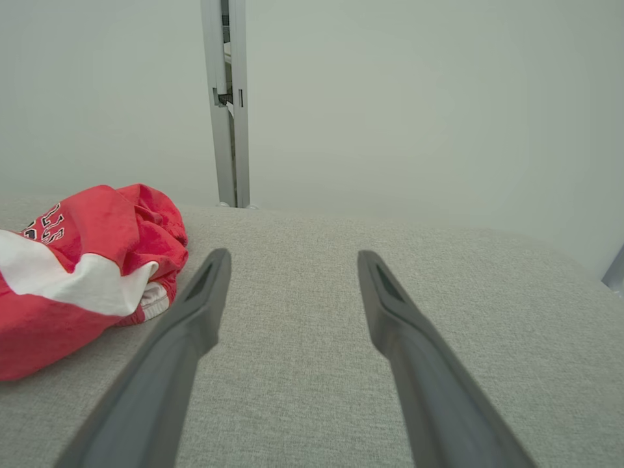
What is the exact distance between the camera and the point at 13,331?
0.170 meters

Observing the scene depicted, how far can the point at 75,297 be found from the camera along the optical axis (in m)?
0.187

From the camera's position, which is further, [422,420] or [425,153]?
[425,153]

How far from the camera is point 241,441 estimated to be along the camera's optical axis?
0.610ft

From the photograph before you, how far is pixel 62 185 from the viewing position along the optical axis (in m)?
0.755

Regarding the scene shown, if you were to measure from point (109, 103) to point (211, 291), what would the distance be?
774mm

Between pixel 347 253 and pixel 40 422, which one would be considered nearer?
pixel 40 422

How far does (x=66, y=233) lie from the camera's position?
0.774ft

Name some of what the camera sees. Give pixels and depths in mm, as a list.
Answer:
- T-shirt (17, 318): 171 mm

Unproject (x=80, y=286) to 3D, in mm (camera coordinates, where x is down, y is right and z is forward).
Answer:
(34, -146, 188)

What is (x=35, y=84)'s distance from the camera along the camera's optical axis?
63.9cm

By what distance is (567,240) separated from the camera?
813 millimetres

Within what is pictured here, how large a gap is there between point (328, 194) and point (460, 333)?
525 mm

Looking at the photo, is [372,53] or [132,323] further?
[372,53]

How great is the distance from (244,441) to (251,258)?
0.183 m

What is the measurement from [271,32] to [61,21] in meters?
0.431

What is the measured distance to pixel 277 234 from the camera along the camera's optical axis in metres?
0.394

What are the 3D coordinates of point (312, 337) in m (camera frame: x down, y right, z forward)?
(0.082, 0.000, 0.255)
